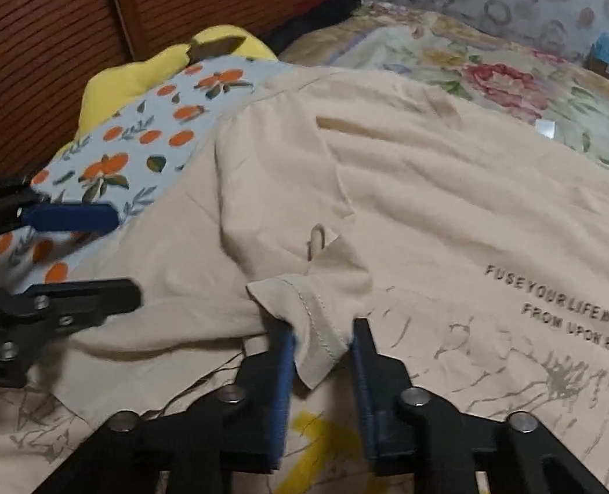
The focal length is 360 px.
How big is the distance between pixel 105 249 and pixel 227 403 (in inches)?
6.02

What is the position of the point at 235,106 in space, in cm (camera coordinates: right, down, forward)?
(-5.6, -11.1, 26.4)

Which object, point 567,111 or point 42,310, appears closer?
point 42,310

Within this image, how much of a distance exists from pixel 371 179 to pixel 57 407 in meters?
0.20

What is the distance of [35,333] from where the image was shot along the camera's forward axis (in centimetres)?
10.9

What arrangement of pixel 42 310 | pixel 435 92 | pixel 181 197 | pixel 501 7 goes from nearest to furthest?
pixel 42 310, pixel 181 197, pixel 435 92, pixel 501 7

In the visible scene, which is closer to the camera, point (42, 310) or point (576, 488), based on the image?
point (576, 488)

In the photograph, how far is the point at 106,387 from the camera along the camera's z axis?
0.13 metres

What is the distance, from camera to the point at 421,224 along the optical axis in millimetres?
167

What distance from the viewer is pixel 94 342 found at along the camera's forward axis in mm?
137

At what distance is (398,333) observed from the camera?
13.7 cm

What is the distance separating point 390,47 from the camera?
0.89 meters

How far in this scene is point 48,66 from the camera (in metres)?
0.54

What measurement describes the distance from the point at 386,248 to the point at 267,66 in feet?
0.77

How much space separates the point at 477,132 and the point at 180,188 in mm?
188

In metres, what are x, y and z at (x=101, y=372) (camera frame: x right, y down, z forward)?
(-0.091, 0.056, 0.134)

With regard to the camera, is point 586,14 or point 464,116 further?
point 586,14

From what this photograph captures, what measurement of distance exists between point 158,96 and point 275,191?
0.21m

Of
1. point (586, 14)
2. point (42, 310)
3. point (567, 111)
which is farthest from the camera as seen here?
point (586, 14)

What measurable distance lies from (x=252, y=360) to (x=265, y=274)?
0.06 metres

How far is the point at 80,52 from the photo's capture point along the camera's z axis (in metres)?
0.59

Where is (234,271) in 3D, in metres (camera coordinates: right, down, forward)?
(-0.033, 0.012, 0.166)

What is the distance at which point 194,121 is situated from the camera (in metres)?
0.26
